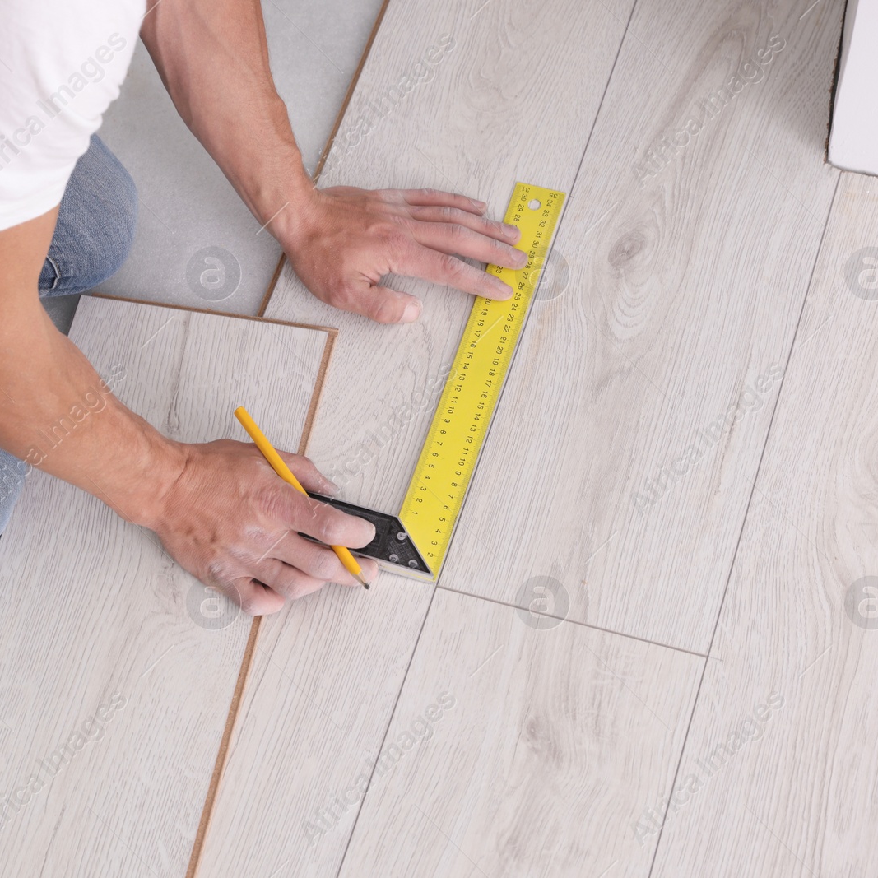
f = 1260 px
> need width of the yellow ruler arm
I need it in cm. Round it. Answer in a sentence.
The yellow ruler arm is roughly 4 cm across.
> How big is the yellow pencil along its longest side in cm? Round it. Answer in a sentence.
The estimate for the length of the yellow pencil is 15 cm.
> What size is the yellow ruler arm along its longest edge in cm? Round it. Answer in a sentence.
Lengthwise, the yellow ruler arm comes in at around 28 cm.
